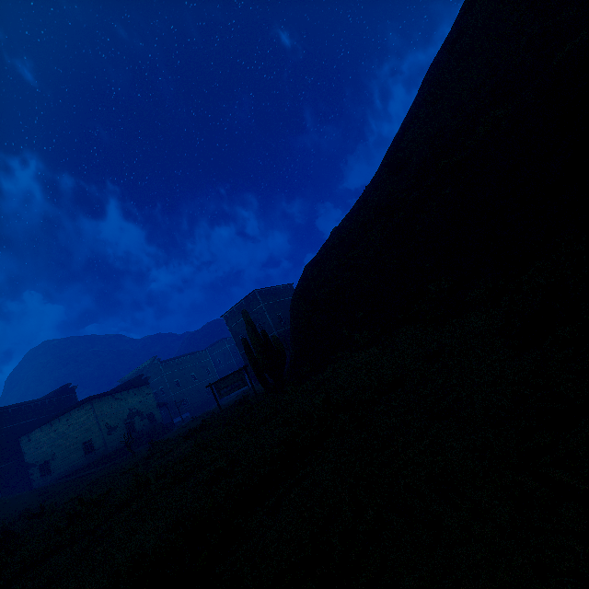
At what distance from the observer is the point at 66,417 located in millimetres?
33031

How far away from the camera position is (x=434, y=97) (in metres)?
13.2

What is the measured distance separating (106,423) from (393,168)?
3818 centimetres

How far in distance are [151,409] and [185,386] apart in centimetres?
1597

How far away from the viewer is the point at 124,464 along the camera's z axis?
19297mm

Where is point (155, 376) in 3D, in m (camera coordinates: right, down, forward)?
(-25.96, 15.44, 55.19)

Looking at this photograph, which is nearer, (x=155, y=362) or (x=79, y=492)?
(x=79, y=492)

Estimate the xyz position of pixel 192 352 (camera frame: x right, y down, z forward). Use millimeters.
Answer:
(-21560, 12390, 62438)

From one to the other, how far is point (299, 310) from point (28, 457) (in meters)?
39.1

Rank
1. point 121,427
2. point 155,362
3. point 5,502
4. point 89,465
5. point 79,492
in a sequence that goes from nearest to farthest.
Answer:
point 79,492 < point 5,502 < point 89,465 < point 121,427 < point 155,362

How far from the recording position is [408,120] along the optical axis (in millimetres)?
14164

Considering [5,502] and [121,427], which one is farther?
[121,427]

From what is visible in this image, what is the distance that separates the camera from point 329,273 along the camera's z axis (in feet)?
48.2

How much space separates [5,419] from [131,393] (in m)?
13.3

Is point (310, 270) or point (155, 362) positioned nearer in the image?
point (310, 270)

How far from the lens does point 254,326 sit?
13.6m

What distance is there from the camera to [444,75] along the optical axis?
12.9 metres

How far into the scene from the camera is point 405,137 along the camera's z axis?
14.1 m

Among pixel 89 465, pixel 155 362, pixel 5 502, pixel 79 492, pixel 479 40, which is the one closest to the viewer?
pixel 479 40

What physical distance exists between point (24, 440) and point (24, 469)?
364 centimetres

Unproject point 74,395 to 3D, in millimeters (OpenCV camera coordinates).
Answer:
(-32838, 15013, 43875)

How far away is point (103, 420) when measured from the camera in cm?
3306

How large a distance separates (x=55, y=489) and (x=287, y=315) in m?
27.9
